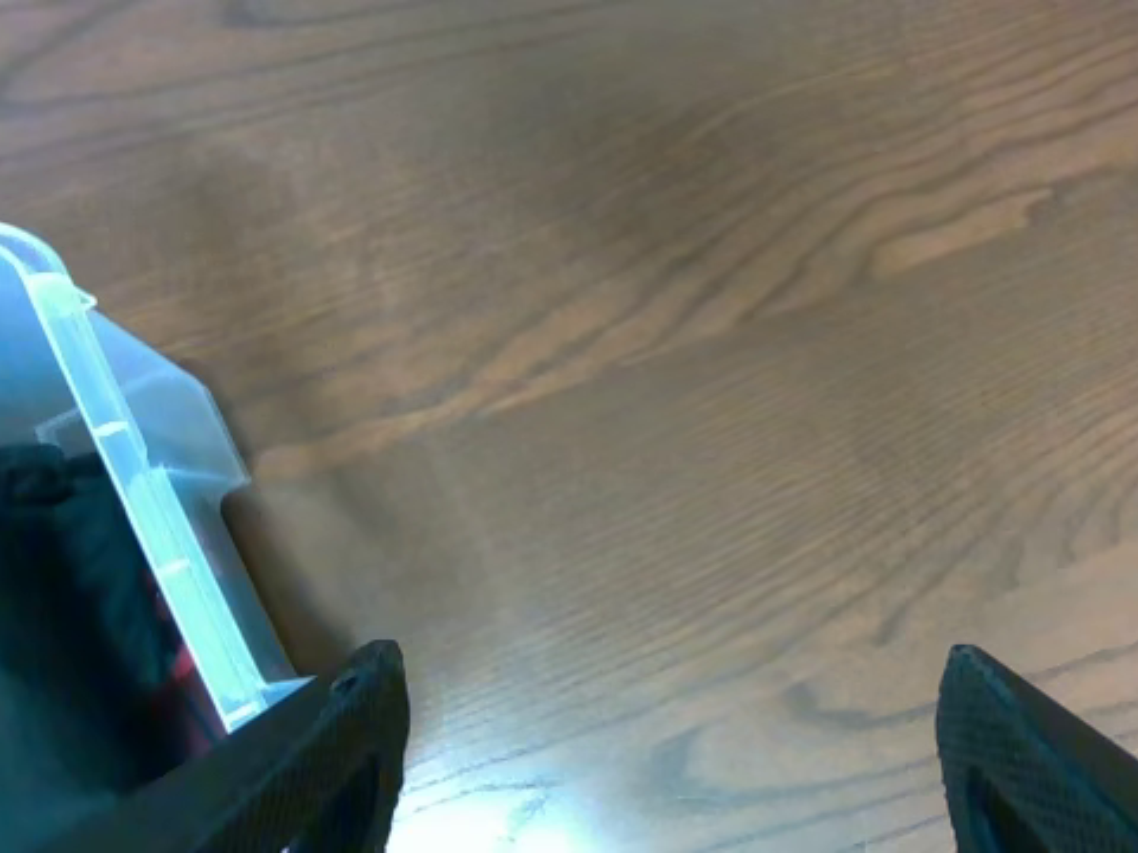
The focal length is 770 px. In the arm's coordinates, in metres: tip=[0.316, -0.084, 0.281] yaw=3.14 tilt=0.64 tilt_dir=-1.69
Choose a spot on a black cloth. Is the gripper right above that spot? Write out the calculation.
Black cloth: at (39, 730)
Where the gripper would land: (624, 617)
Gap right in the image ~ -0.199 m
Gap up in the image ~ -0.034 m
Image right, in the arm's axes = (cos(yaw), sin(yaw)) = (cos(3.14), sin(3.14)) = (-1.000, 0.002)
Image up, in the arm's axes = (-sin(yaw), cos(yaw)) = (-0.002, -1.000)
Move = gap right * image right + gap up * image up = -0.199 * (-1.000, 0.002) + (-0.034) * (-0.002, -1.000) = (0.199, 0.034) m
Goal = tip + move = (0.316, -0.084) + (0.199, 0.034) = (0.515, -0.050) m
Length of the move = sqrt(0.199**2 + 0.034**2) = 0.202 m
Lined up (within 0.02 m)? 0.202 >= 0.02, so no
